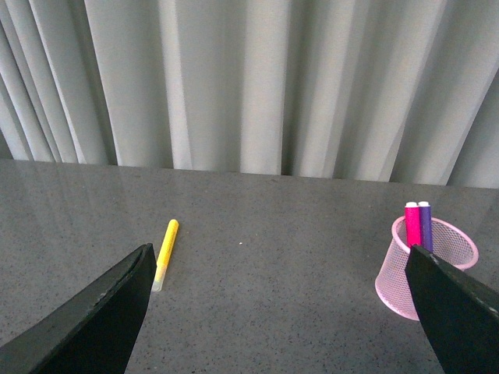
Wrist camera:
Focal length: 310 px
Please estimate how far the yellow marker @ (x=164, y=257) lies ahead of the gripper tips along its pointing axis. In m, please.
0.250
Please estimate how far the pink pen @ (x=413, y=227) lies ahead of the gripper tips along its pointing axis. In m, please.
0.200
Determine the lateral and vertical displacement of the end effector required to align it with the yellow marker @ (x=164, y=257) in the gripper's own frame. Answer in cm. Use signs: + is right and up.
-12.7, -22.5
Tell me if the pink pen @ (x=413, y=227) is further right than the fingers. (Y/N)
Y
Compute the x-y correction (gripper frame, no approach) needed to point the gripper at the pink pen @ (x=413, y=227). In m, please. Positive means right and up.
0.174, -0.137
